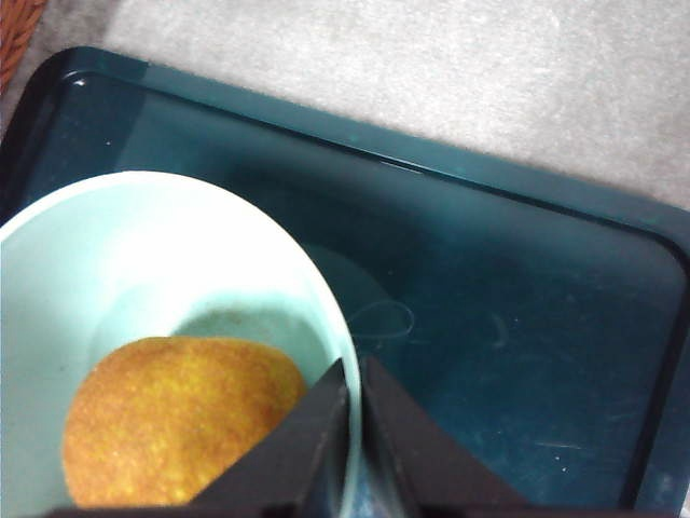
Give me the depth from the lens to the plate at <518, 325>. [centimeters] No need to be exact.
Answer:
16 cm.
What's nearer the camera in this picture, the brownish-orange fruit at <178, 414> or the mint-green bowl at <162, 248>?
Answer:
The brownish-orange fruit.
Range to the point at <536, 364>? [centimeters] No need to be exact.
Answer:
15 cm.
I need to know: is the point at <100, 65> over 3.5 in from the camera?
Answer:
Yes.
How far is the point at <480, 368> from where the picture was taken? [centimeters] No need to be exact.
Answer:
16 cm.
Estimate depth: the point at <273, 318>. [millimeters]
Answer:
148 mm.
